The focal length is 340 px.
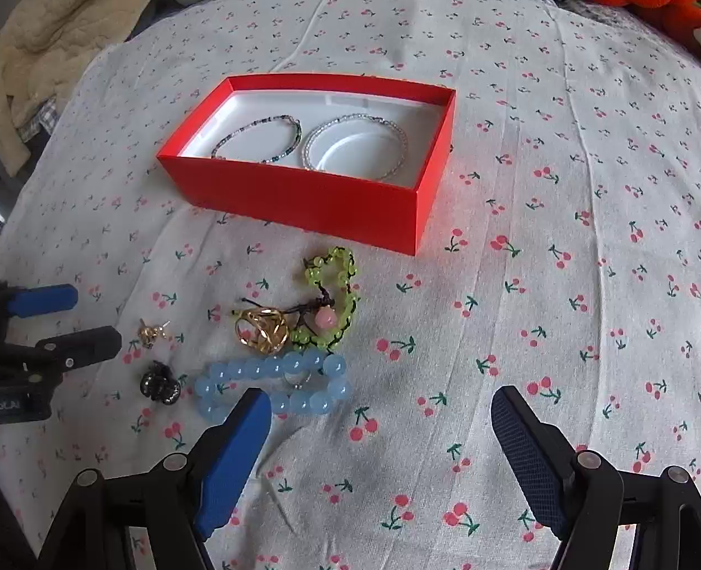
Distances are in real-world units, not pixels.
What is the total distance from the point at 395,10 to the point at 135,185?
0.334m

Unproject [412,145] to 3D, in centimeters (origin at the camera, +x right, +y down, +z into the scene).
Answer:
(3.5, -8.2, 18.6)

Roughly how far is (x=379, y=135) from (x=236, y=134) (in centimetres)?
10.3

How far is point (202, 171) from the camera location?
0.629 feet

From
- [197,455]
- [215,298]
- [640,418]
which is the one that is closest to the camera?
[197,455]

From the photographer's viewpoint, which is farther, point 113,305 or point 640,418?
point 113,305

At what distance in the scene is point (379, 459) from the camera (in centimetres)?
14.4

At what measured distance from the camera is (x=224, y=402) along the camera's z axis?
0.550ft

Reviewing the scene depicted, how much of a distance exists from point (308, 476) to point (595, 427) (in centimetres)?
14.7

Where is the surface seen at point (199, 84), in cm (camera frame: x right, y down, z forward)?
(-17.7, -22.9, 31.6)

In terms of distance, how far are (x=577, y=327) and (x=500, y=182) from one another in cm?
11.0

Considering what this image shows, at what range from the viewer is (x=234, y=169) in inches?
7.03

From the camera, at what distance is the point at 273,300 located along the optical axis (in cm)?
19.2

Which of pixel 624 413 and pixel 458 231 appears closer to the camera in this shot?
pixel 624 413

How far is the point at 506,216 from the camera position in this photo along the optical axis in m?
0.195

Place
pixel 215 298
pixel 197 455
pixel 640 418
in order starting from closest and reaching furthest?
pixel 197 455
pixel 640 418
pixel 215 298

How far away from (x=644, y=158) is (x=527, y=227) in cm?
16.8

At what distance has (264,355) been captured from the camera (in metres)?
0.179

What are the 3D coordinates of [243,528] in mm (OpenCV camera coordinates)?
(-56, 117, 131)

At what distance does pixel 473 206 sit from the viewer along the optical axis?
20.3cm

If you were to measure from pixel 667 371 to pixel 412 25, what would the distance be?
388 millimetres

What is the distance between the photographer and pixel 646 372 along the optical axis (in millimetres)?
135
